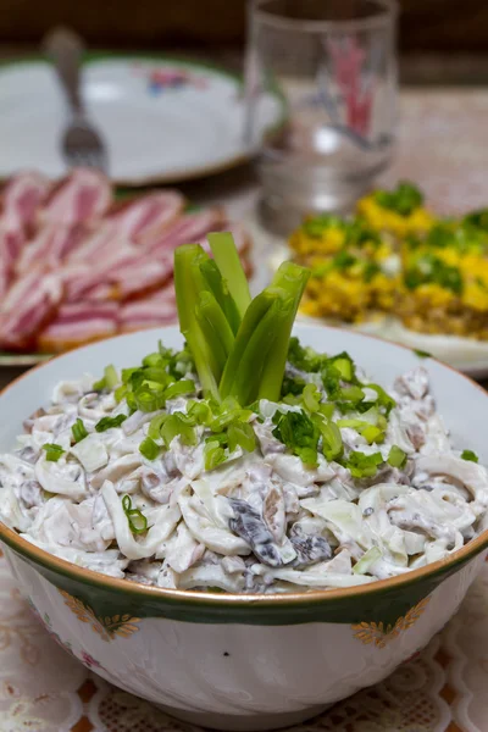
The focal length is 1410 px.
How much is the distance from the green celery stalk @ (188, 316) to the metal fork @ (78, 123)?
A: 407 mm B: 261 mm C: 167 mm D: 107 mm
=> A: 407 mm
